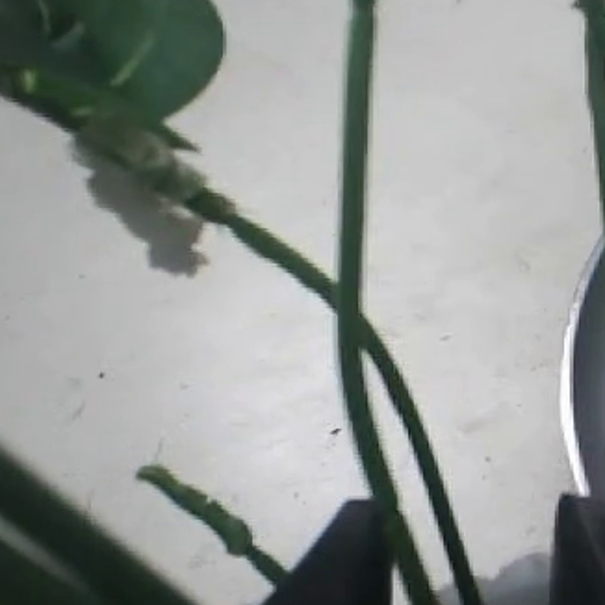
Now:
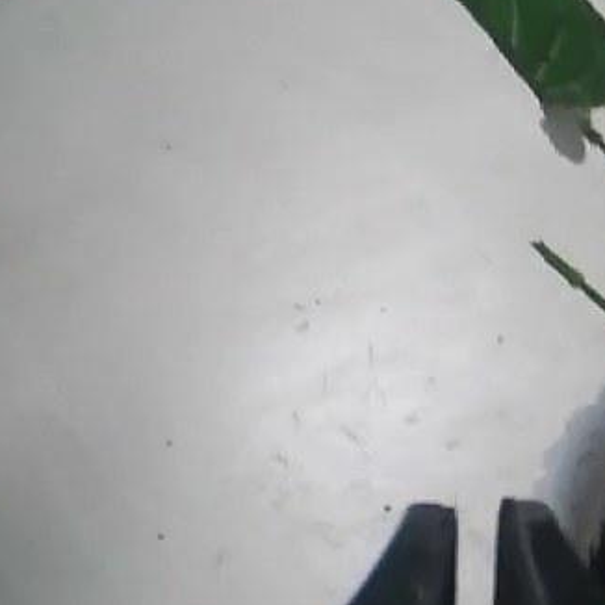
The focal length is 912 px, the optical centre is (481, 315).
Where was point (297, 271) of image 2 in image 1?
[37, 248]
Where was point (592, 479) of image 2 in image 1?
out of view
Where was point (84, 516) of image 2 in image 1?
out of view
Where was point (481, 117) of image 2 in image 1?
[303, 13]
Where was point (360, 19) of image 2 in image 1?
out of view
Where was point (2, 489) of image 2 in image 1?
out of view
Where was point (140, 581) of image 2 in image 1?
out of view
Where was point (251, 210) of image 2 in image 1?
out of view
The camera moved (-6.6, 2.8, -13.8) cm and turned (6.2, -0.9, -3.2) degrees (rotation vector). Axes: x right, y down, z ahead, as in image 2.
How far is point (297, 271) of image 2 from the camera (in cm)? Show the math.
In image 1: (37, 248)
Lens distortion: small
With the camera's turn undone = (37, 248) rotated by (-6.2, 0.9, 3.2) degrees = (58, 323)
Shift in x = 58 − 297 = -239 px
Pixels from centre = 58 − 481 = -423 px
Depth = (focal length × move right − pixels from centre × move ahead) ÷ shift = (912 × (-6.6) − (-423) × (-13.8)) ÷ (-239) = (-6019.2 − 5837.4) ÷ (-239) = -11856.6 ÷ (-239) = 49.6 cm
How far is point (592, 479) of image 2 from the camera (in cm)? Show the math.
In image 1: out of view, so can't triangulate
Estimated depth ≈ 28.2 cm
